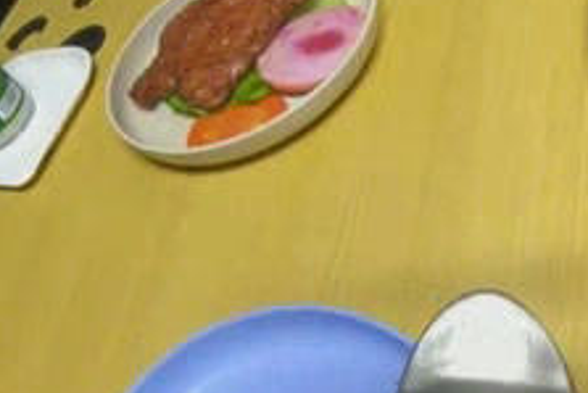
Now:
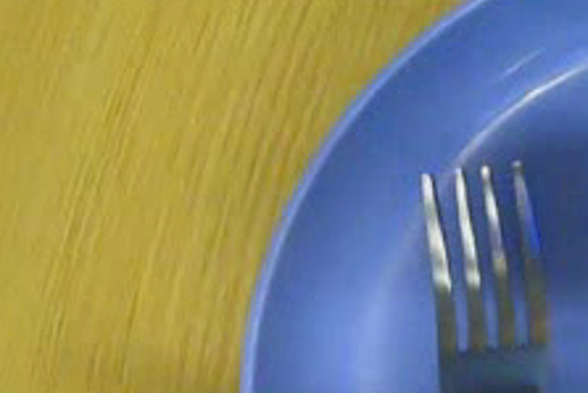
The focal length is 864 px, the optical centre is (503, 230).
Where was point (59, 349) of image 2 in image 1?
out of view
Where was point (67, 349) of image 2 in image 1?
out of view
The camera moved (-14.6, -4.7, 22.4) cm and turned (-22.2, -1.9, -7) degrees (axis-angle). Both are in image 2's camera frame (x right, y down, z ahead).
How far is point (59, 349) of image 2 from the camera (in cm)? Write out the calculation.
Match in image 1: out of view, so can't triangulate
Depth by eye ≈ 22.4 cm
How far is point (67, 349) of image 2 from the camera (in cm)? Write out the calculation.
Match in image 1: out of view, so can't triangulate
Depth by eye ≈ 22.4 cm
